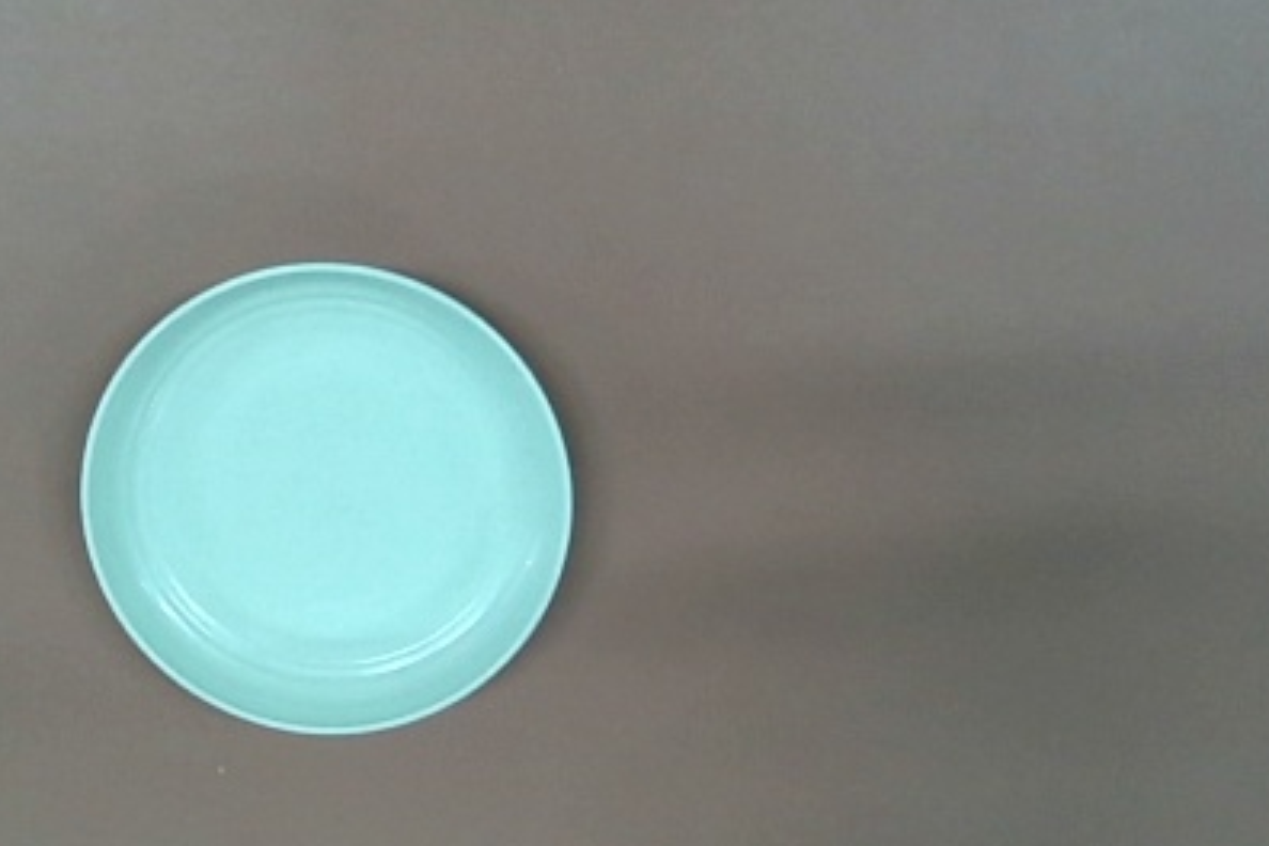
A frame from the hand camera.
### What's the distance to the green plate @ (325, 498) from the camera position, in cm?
52.2 centimetres

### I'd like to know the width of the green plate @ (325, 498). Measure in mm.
198 millimetres

